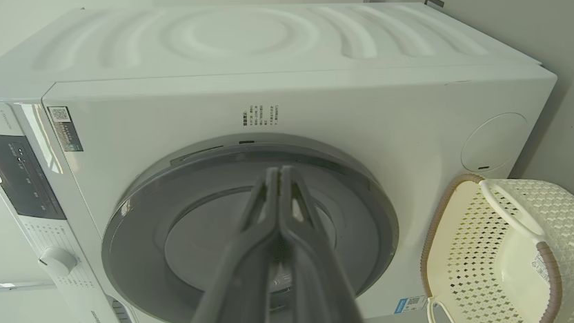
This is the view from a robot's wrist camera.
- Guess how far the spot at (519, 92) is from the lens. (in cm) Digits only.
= 45.9
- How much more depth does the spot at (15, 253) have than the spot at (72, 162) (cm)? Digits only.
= 89.6
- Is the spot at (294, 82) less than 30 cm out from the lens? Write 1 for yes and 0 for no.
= 0
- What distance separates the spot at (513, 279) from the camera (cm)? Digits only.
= 61.6
